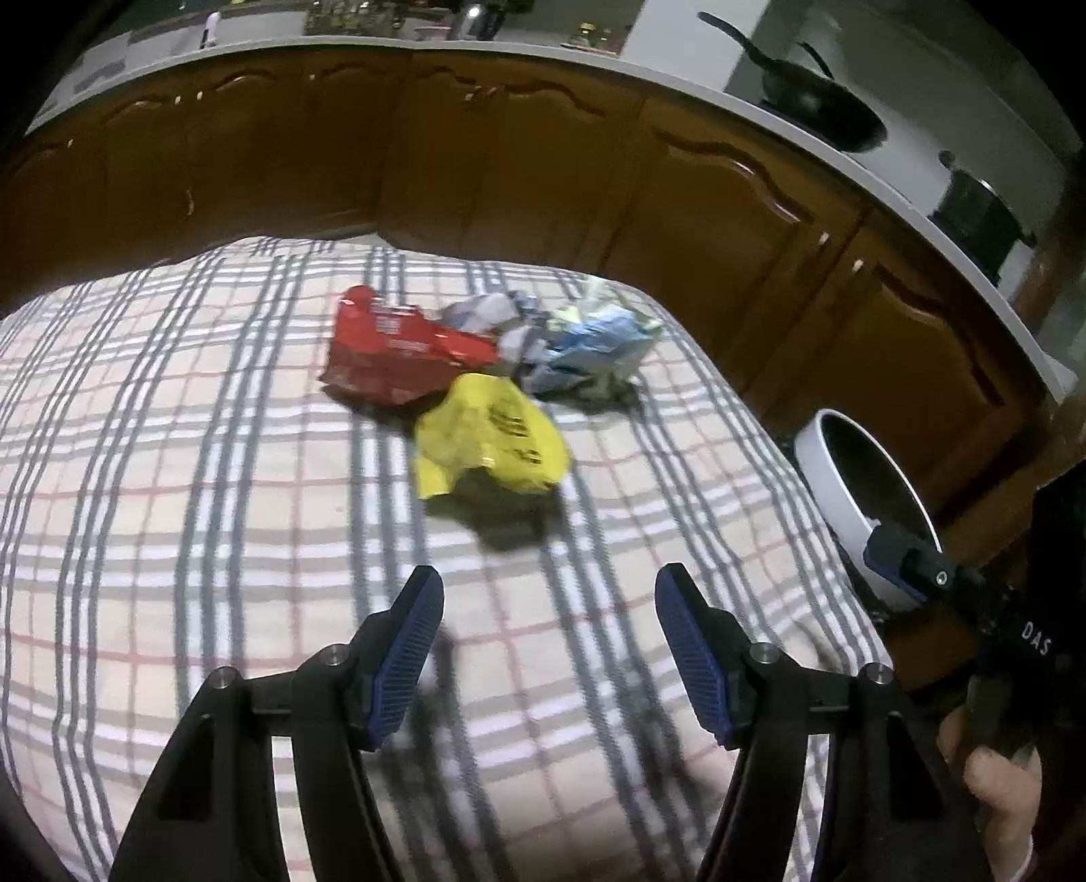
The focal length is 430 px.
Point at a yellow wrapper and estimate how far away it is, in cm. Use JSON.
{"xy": [488, 427], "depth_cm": 15.0}
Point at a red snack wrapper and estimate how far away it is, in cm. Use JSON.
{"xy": [386, 353], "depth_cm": 16.3}
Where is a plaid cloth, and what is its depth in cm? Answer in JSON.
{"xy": [197, 513], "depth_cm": 13.0}
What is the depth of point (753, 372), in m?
0.716
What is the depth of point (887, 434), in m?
0.581
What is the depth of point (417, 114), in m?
0.887
